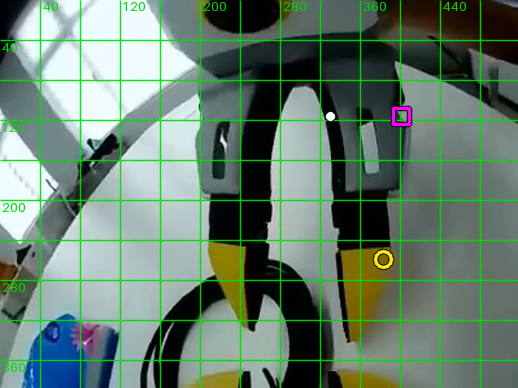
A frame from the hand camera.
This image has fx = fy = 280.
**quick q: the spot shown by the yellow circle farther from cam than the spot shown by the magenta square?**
no

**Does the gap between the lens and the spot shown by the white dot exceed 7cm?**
yes

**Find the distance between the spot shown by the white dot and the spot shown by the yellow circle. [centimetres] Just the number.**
7.1

